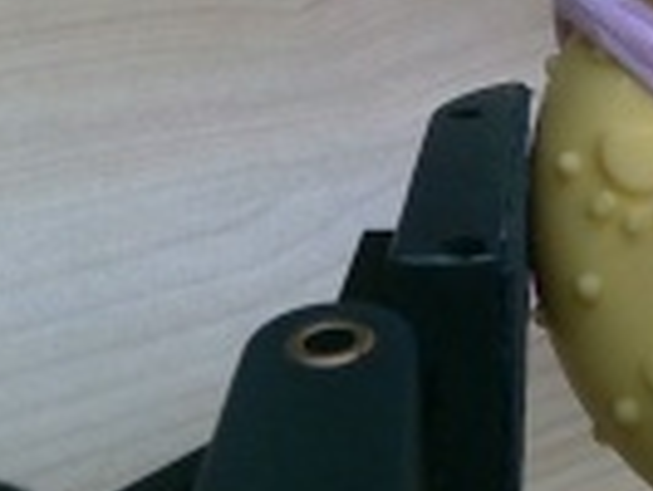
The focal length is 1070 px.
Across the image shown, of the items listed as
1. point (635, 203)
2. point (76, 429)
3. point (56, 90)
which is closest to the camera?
point (635, 203)

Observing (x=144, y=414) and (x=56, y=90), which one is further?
(x=56, y=90)

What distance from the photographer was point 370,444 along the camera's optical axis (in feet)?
0.211

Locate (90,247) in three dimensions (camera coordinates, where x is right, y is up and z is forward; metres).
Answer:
(-0.047, 0.000, 0.240)

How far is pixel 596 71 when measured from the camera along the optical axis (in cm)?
9.4

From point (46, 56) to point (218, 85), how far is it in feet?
0.127

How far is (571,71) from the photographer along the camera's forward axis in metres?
0.096

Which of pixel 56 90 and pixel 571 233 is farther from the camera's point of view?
pixel 56 90

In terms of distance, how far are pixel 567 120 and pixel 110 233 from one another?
161 mm

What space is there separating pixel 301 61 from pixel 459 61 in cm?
3.7

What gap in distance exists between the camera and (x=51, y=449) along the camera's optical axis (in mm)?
226

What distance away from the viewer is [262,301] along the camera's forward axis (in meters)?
0.235

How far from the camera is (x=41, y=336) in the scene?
9.20 inches

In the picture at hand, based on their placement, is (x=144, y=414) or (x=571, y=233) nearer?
(x=571, y=233)

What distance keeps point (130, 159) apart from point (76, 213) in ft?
0.052

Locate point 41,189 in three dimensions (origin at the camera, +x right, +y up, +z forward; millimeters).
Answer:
(-59, 13, 245)

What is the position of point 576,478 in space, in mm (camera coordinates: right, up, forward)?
(52, -48, 220)

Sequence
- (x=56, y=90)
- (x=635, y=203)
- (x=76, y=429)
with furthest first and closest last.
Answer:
(x=56, y=90)
(x=76, y=429)
(x=635, y=203)

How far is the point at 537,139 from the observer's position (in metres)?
0.100

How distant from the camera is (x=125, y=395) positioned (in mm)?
229

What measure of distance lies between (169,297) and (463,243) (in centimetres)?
16.2

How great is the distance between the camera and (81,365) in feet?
0.758

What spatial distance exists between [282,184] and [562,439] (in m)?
0.082
